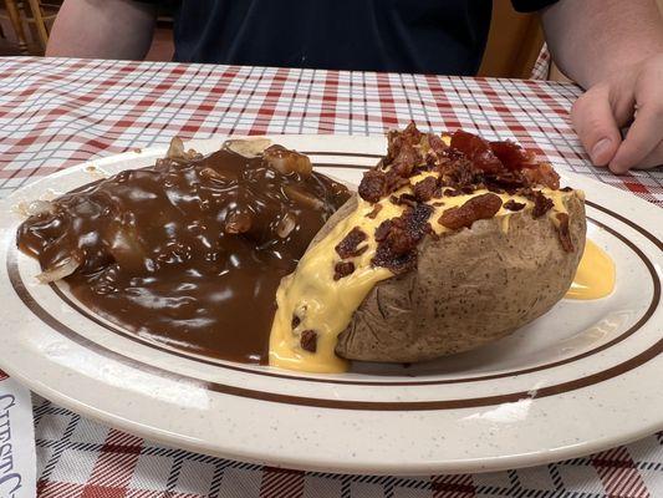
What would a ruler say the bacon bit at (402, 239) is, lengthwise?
1.2 inches
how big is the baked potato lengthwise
5.6 inches
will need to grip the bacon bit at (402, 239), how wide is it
0.7 inches
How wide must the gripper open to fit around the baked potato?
3.7 inches
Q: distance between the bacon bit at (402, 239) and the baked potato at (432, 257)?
0.5 inches
